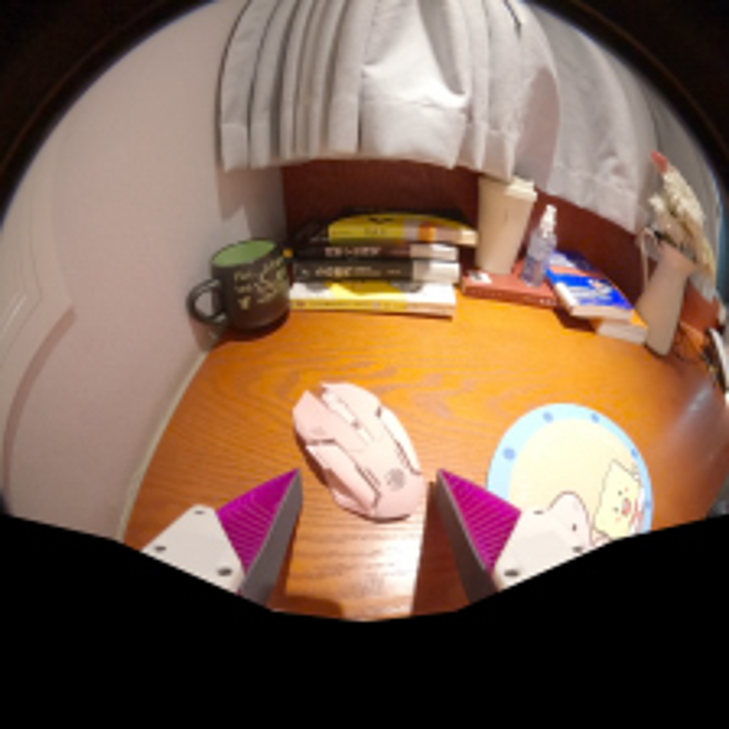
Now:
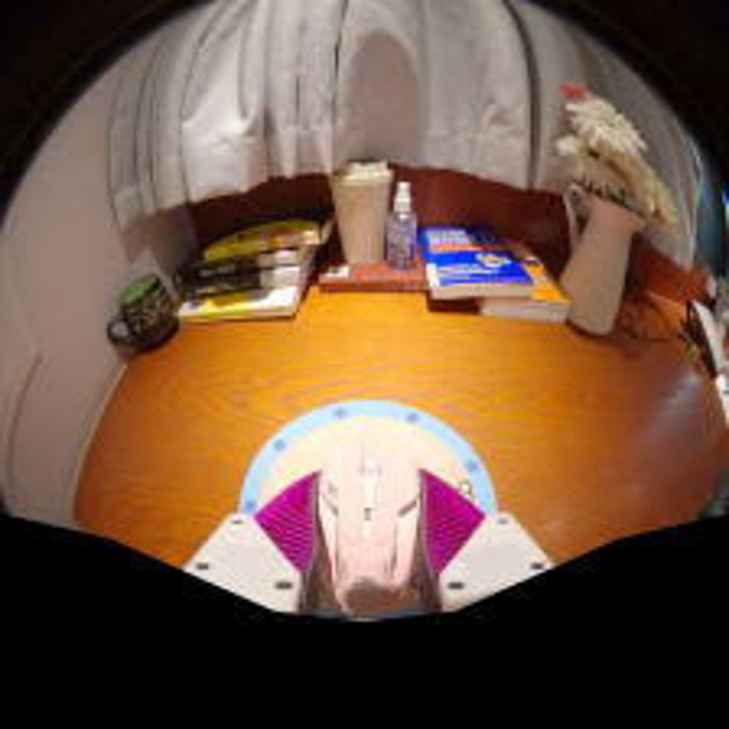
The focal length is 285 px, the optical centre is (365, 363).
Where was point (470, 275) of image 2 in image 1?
[595, 297]
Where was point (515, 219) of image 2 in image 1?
[597, 251]
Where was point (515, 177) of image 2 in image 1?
[628, 222]
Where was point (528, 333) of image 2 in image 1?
[627, 352]
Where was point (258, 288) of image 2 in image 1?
[408, 279]
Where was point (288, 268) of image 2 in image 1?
[444, 264]
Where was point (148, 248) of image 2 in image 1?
[242, 209]
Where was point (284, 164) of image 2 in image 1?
[477, 156]
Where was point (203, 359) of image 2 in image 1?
[352, 355]
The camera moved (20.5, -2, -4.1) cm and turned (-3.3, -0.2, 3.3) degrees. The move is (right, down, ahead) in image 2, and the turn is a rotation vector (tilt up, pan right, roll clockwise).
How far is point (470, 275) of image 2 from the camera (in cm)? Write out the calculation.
In image 1: (595, 297)
Lens distortion: too large to triangulate
Estimated depth ≈ 35.3 cm
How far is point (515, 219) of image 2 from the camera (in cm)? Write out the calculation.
In image 1: (597, 251)
Lens distortion: too large to triangulate
Estimated depth ≈ 44.7 cm
